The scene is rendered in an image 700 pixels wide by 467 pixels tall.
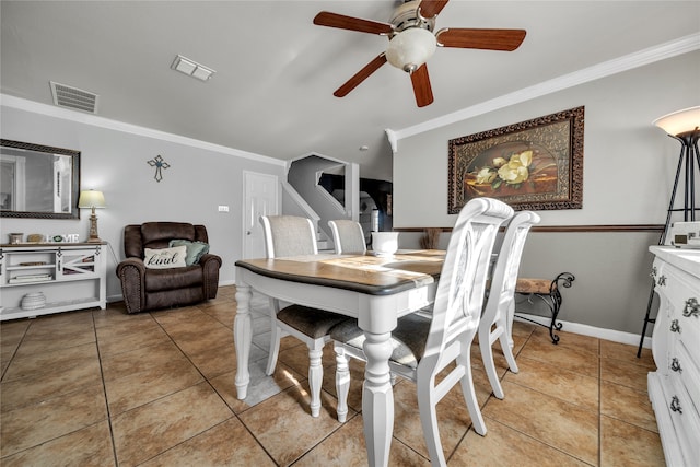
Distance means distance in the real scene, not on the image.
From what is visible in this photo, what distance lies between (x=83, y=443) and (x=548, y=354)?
2.75m

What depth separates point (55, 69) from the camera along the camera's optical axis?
226 cm

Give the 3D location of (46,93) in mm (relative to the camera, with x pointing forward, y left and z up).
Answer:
(2654, 3158, 1457)

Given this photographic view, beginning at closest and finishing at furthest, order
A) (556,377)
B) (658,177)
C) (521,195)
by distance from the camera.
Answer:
(556,377), (658,177), (521,195)

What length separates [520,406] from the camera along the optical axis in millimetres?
1333

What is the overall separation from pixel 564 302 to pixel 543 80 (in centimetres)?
212

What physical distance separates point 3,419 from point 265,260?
139 cm

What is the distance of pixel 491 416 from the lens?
1.26 metres

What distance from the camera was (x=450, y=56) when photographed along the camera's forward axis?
2102 millimetres

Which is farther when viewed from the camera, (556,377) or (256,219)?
(256,219)

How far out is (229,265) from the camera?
4.44 metres

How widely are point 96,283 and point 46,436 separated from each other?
2.78 metres

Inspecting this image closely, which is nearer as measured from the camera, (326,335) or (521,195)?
(326,335)

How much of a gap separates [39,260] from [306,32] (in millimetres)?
3747

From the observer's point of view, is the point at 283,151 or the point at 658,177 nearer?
the point at 658,177

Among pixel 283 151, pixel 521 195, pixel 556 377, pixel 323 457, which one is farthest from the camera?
pixel 283 151

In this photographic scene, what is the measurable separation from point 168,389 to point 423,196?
317cm

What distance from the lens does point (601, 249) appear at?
2.24 metres

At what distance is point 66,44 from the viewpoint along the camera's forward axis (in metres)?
1.96

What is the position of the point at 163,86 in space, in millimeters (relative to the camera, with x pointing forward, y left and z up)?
(2545, 1860, 1462)

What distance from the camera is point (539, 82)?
2480 mm

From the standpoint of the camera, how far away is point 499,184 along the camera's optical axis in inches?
110

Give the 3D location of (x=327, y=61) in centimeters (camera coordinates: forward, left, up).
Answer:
(216, 19, 146)
